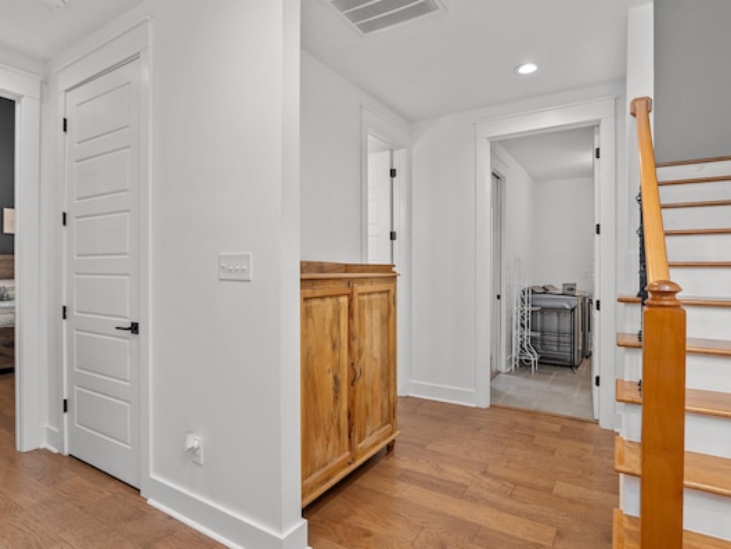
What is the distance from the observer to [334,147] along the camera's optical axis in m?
3.15

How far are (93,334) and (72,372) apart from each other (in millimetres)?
378

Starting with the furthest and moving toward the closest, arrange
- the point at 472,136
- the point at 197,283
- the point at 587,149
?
1. the point at 587,149
2. the point at 472,136
3. the point at 197,283

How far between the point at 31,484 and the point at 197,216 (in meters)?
1.85

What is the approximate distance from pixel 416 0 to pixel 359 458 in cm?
255

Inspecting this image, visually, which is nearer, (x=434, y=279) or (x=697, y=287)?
(x=697, y=287)

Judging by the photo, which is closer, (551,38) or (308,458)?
(308,458)

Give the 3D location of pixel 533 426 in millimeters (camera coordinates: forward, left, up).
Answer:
(3321, -1319, -1187)

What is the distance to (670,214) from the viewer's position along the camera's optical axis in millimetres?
2534

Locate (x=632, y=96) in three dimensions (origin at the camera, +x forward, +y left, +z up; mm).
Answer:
(2369, -1514, 1011)

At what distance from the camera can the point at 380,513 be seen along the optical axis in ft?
7.00

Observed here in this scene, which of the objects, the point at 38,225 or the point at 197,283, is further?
the point at 38,225

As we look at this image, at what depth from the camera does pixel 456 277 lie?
154 inches

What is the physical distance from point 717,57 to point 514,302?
10.2ft

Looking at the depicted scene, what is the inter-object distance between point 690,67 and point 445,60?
247 cm

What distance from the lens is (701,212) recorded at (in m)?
2.48

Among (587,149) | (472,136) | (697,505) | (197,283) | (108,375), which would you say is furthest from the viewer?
(587,149)

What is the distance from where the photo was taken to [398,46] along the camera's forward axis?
8.98 ft

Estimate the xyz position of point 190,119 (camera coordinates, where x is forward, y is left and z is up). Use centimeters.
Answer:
(204, 85, 75)

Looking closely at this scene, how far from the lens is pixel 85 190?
8.59ft

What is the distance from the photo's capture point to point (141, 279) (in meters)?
2.24

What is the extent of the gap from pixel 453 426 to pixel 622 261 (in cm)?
174

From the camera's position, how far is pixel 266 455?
179 cm
